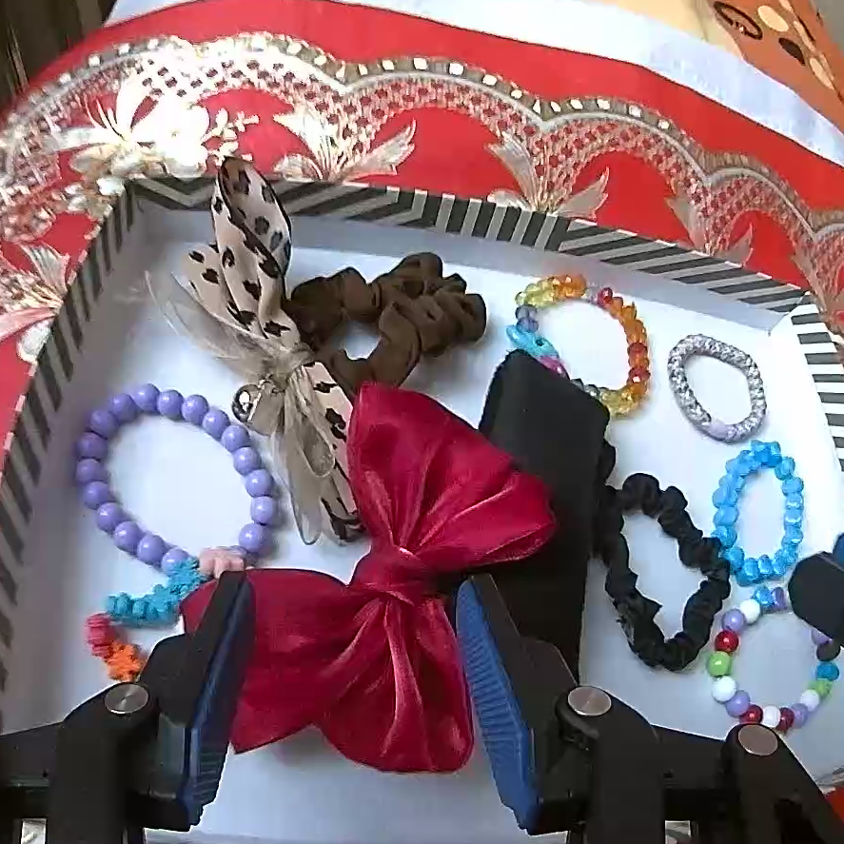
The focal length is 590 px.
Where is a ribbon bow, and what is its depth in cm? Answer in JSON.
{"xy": [363, 660], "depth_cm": 14.2}
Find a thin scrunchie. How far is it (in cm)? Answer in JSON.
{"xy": [643, 493], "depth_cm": 19.5}
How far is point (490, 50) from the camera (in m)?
0.278
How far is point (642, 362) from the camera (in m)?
0.227
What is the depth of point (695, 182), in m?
0.275
